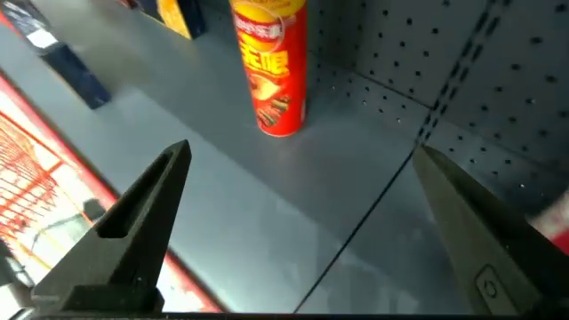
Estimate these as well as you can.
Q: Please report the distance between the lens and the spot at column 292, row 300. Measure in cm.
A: approx. 29.0 centimetres
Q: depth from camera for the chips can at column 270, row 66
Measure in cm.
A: approx. 28.7 centimetres
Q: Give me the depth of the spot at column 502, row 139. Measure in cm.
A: approx. 28.8 centimetres
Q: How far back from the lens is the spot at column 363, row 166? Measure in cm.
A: approx. 36.7 centimetres
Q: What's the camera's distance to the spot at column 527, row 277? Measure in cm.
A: approx. 6.6 centimetres
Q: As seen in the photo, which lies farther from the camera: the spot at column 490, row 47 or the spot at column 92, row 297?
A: the spot at column 490, row 47
